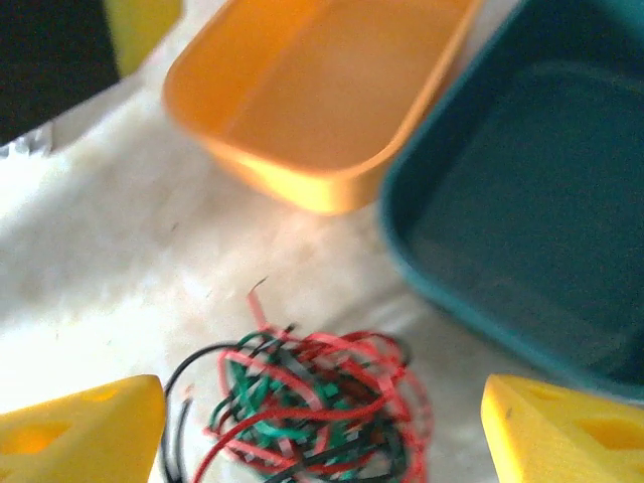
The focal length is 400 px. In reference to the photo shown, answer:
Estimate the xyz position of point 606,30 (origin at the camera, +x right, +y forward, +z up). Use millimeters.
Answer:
(199, 275, 151)

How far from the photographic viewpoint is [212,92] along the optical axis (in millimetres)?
290

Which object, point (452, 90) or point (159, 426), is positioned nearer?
point (159, 426)

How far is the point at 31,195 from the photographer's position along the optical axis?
312 millimetres

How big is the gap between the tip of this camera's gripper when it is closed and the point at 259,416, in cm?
11.0

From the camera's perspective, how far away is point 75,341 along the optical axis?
257 millimetres

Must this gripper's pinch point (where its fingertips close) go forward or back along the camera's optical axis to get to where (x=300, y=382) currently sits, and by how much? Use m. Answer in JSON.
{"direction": "forward", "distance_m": 0.100}

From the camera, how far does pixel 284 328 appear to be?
0.244 m

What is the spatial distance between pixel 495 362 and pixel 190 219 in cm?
22.0

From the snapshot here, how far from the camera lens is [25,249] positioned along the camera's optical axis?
0.292m

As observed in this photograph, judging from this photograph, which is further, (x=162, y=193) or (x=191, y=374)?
(x=162, y=193)

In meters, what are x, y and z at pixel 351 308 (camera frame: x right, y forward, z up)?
(0.018, 0.245, -0.039)

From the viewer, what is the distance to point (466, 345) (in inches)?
8.95

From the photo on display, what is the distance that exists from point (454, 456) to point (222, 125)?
0.887 ft

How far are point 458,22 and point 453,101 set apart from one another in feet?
0.498

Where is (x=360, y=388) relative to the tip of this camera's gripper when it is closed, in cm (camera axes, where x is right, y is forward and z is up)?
(1.9, 10.9, -3.8)

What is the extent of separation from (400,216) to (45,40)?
0.625 feet

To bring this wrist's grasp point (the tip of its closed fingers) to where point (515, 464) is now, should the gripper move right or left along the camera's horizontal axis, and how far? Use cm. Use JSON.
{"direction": "right", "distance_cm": 3.9}

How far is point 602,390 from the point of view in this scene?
154 millimetres

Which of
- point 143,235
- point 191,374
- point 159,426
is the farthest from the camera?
point 143,235

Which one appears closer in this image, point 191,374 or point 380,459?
point 380,459

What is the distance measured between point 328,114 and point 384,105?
0.044m

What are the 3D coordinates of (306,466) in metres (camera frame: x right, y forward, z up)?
(-0.007, 0.184, -0.103)

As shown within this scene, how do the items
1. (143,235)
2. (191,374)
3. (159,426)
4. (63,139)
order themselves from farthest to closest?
(63,139), (143,235), (191,374), (159,426)

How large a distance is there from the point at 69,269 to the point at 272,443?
19.5 centimetres

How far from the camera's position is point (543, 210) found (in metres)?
0.252

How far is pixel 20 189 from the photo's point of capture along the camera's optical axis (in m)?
0.316
